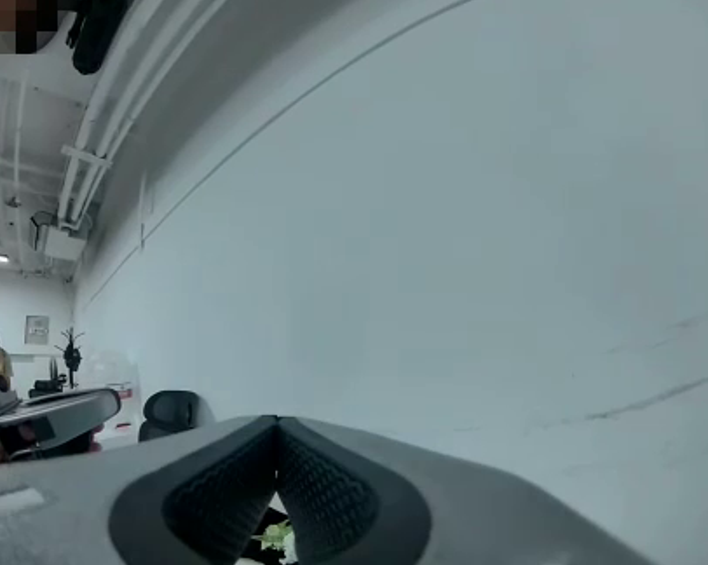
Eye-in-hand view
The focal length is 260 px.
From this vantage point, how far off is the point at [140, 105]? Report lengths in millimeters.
About 1002 millimeters from the camera.

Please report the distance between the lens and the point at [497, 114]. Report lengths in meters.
That's 0.562 meters.

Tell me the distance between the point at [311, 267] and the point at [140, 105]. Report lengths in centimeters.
About 144.8 centimeters apart.

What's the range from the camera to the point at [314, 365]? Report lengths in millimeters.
About 685 millimeters.

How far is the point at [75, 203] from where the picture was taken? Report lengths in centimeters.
I'd say 144.7 centimeters.

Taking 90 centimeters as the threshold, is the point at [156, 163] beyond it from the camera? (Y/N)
Y.

